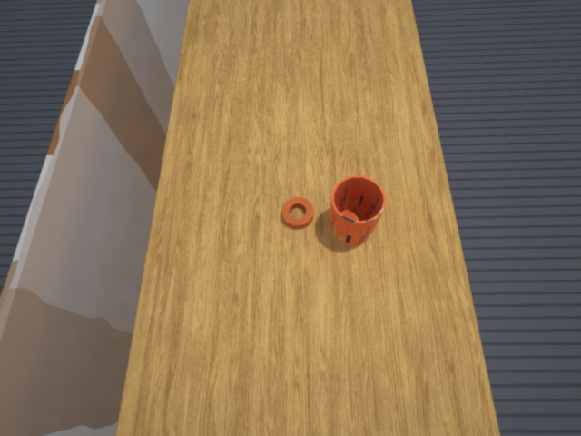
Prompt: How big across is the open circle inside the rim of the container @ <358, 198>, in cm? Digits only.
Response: 7.9

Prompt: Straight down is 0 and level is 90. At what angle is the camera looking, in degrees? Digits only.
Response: 25

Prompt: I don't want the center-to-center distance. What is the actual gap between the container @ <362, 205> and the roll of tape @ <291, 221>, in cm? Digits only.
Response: 3.3

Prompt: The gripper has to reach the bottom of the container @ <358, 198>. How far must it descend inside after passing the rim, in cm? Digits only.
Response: 11.0

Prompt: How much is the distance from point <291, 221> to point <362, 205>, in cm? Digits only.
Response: 13.3

